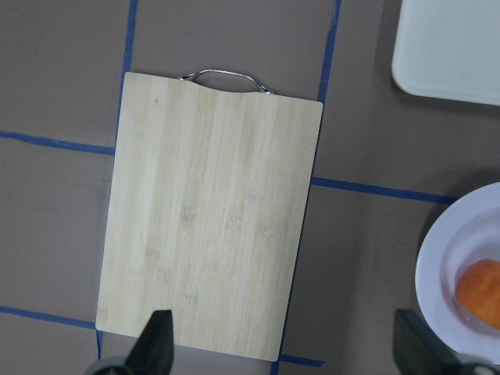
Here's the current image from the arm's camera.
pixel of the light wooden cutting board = x=212, y=212
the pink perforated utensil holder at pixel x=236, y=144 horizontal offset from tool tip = not visible
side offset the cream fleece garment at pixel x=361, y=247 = not in the image
